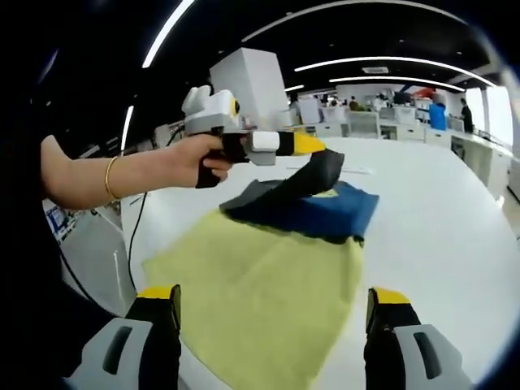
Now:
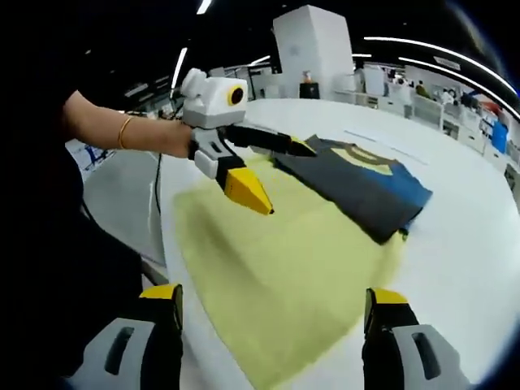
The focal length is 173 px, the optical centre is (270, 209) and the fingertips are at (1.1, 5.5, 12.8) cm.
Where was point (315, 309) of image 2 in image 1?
[299, 329]
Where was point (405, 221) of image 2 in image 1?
[359, 230]
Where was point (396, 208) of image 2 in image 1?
[348, 222]
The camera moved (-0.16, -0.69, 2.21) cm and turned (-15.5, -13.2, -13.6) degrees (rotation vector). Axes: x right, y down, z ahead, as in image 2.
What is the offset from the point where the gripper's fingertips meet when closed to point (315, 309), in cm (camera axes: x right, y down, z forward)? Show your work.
In image 1: (299, 329)
Lens distortion: too large to triangulate
Depth ~ 14.1 cm
Right of the camera ~ 4.3 cm
Down from the camera ~ 9.5 cm
Offset = (right, down, depth) - fingertips = (4.3, 9.5, 14.1) - (1.1, 5.5, 12.8) = (3.2, 4.0, 1.3) cm
Would closing now pinch that exact spot? no
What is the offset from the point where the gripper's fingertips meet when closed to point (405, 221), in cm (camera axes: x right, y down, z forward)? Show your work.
In image 1: (359, 230)
Lens distortion: too large to triangulate
Depth ~ 17.5 cm
Right of the camera ~ 17.6 cm
Down from the camera ~ 1.5 cm
Offset = (right, down, depth) - fingertips = (17.6, 1.5, 17.5) - (1.1, 5.5, 12.8) = (16.5, -4.0, 4.7) cm
Would closing now pinch that exact spot? no
